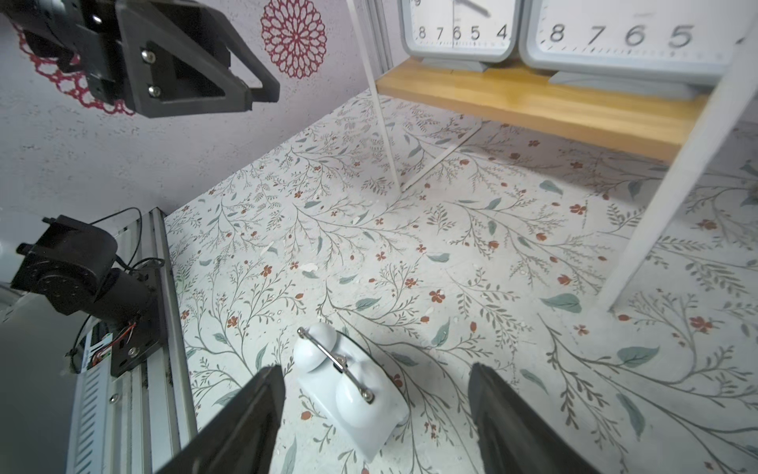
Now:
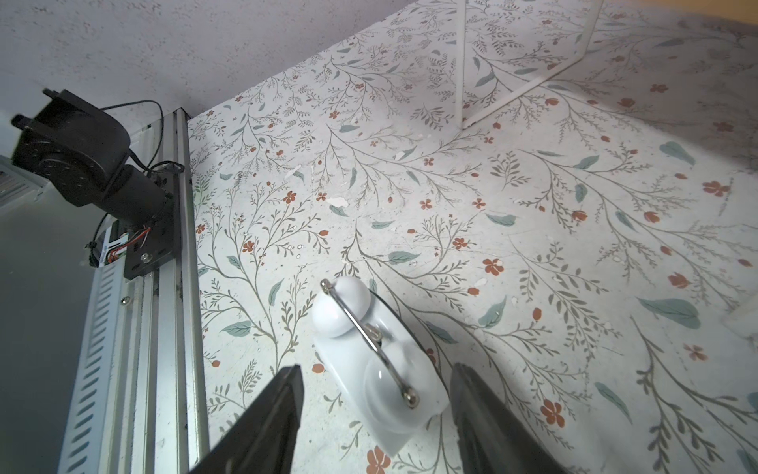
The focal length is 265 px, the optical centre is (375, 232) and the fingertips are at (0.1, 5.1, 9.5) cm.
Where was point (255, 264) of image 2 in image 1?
[240, 336]
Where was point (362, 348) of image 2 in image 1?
[333, 374]
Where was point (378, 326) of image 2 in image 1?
[343, 354]
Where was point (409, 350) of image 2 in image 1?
[365, 364]
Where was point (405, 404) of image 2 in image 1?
[367, 404]
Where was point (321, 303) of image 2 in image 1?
[299, 346]
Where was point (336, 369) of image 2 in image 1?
[315, 393]
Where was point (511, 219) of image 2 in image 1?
[446, 256]
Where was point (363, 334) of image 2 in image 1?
[332, 360]
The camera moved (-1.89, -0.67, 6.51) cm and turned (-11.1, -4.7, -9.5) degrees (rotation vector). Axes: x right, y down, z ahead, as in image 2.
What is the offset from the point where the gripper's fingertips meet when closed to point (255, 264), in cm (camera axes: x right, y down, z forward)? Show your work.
Match in image 1: (240, 336)
Lens distortion: small
Corrected for the turn = (240, 336) rotated by (11.1, 4.7, 9.5) degrees = (262, 258)
Shift in x = 262 - 255 = 7 px, too small to triangulate
Depth by eye ~ 30.8 cm
Right of the camera ~ -14.1 cm
Down from the camera ~ 3.5 cm
Offset = (right, down, depth) - fingertips = (-14.1, 3.5, 30.8) - (0.1, 5.1, 9.5) = (-14.2, -1.6, 21.3) cm
If I closed now, would that point be between the fingertips? no
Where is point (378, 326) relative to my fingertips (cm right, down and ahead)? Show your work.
Match in image 1: (343, 354)
Lens distortion: small, but non-square pixels can throw off triangulation
Depth by eye ~ 14.4 cm
Right of the camera ~ 0.1 cm
Down from the camera ~ 4.8 cm
Offset = (right, down, depth) - fingertips = (0.1, 4.8, 14.4) - (0.1, 5.1, 9.5) = (0.0, -0.3, 4.9) cm
If I closed now, would that point be between the fingertips? no
